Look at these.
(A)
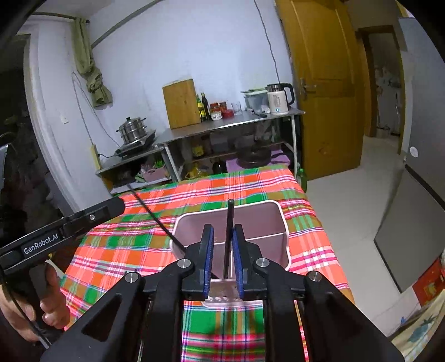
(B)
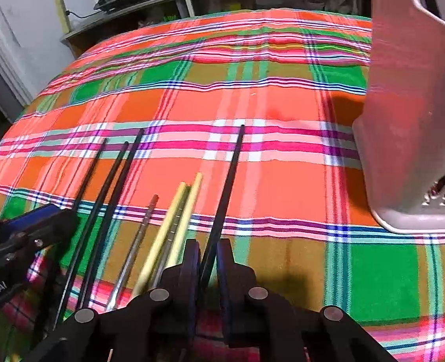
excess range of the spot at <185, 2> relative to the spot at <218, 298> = 77.8 cm
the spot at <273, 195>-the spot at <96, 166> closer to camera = the spot at <273, 195>
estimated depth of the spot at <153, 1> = 85.4 cm
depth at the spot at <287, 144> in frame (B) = 16.1 cm
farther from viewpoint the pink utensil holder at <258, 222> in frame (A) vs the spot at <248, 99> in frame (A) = the spot at <248, 99> in frame (A)
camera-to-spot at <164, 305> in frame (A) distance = 4.9 cm
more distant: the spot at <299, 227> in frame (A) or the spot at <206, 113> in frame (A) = the spot at <206, 113> in frame (A)
